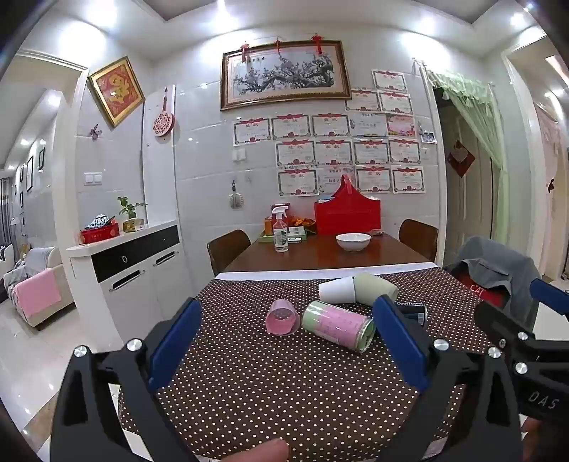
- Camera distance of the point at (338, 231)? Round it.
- ~53 inches.
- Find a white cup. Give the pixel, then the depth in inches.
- (338, 290), 20 inches
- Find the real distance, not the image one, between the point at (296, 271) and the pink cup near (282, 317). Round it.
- ~14 inches.
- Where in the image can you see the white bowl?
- (353, 241)
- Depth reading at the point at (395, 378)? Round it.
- ~11 inches.
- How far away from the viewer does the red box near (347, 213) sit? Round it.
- ~52 inches.
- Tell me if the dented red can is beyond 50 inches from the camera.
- Not found.
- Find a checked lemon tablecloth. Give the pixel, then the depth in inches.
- No checked lemon tablecloth in view.
